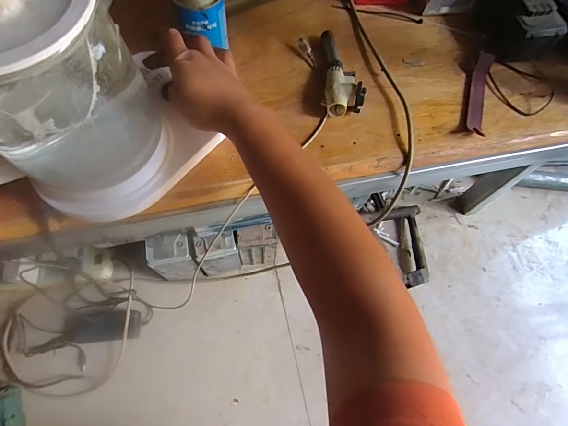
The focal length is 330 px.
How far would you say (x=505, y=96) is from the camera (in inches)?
18.95

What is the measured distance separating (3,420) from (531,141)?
0.954 m

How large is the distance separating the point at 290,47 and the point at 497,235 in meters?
0.679

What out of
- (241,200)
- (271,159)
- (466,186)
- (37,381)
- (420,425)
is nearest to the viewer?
(420,425)

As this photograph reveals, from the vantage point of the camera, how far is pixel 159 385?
0.669m

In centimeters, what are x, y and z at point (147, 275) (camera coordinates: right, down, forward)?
(-30.5, 13.8, 74.1)

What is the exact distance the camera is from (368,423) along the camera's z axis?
18.5cm

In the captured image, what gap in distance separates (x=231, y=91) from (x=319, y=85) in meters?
0.185

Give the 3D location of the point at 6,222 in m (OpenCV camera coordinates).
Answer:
(-0.321, 0.011, 0.386)

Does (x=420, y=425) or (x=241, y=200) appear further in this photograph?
(x=241, y=200)

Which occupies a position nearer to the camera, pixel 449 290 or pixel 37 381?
pixel 37 381

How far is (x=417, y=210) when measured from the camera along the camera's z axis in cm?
81.5

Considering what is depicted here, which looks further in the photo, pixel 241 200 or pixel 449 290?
pixel 449 290

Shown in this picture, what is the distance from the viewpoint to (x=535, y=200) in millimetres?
853

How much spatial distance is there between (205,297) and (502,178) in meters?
0.676

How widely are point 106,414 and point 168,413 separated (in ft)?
0.379

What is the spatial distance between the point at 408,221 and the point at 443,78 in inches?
15.26

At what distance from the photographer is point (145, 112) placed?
0.342 meters

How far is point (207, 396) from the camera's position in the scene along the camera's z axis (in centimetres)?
66.7

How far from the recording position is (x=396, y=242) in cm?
78.8

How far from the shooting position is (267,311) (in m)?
0.711

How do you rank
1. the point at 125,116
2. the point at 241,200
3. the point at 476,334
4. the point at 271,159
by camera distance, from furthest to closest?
the point at 476,334
the point at 241,200
the point at 125,116
the point at 271,159

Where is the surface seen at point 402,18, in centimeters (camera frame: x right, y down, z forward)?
(18.8, -30.9, 53.1)
